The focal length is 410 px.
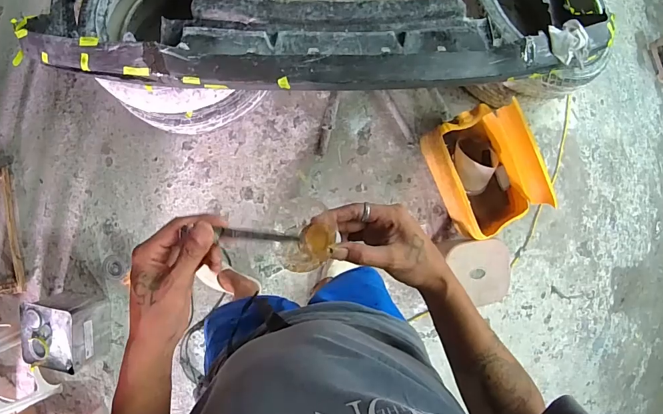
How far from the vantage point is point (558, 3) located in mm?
1187

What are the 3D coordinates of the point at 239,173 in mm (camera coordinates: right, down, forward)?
(-332, -121, 1450)

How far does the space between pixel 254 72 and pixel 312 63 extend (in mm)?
115

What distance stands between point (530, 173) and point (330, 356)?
111.5 centimetres

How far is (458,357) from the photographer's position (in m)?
0.423

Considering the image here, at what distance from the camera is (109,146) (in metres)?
1.428

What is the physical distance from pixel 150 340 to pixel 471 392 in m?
0.348

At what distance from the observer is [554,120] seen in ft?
5.160

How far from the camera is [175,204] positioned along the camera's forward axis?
1432 mm

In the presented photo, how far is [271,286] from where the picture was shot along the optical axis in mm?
1441

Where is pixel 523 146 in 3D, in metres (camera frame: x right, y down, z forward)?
(0.620, -0.181, 1.196)

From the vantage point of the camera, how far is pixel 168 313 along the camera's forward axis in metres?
0.333

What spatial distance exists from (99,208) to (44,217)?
0.287m

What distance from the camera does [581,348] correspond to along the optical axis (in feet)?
5.088

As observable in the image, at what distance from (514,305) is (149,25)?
75.37 inches

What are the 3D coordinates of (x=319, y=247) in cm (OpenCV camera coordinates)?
(-1.1, 3.8, 39.3)

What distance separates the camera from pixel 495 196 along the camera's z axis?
1434 mm
